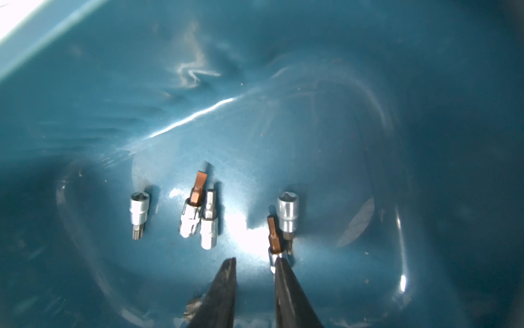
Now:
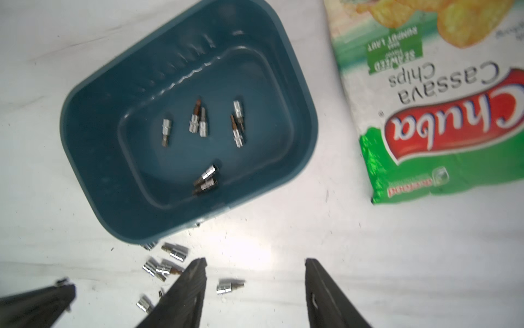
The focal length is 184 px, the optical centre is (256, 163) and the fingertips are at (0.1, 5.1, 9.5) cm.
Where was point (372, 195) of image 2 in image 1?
out of view
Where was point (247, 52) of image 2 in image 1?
[335, 89]
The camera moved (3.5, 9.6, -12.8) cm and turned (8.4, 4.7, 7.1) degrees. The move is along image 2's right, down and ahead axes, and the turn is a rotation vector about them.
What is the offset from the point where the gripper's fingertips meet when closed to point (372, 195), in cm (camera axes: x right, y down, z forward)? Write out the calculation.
Match in image 1: out of view, so can't triangulate
Estimated depth ≈ 21.2 cm
Right of the camera ≈ 13.5 cm
Down from the camera ≈ 3.4 cm
From the fingertips = (right, down, depth) − fingertips = (13.5, 3.4, 21.2) − (0.1, 5.1, 9.5) = (13.4, -1.7, 11.7) cm
Is that point where the fingertips would close? no
